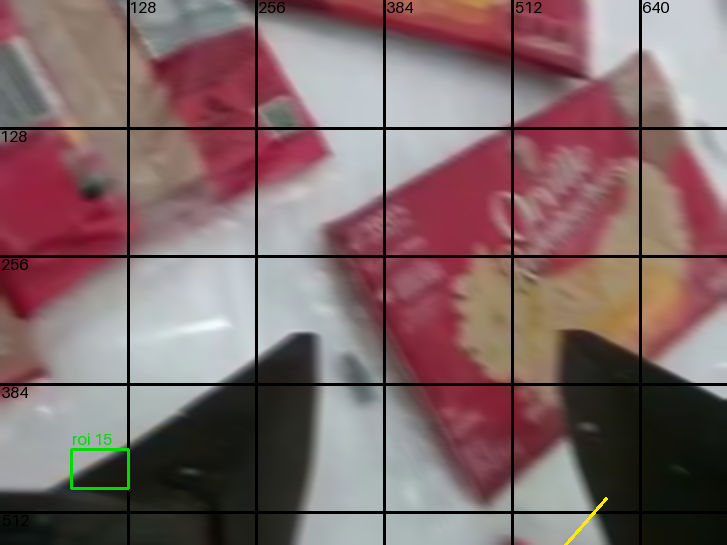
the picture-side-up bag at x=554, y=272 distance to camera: 23 centimetres.
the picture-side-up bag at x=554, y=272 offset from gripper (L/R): Right by 5 centimetres.
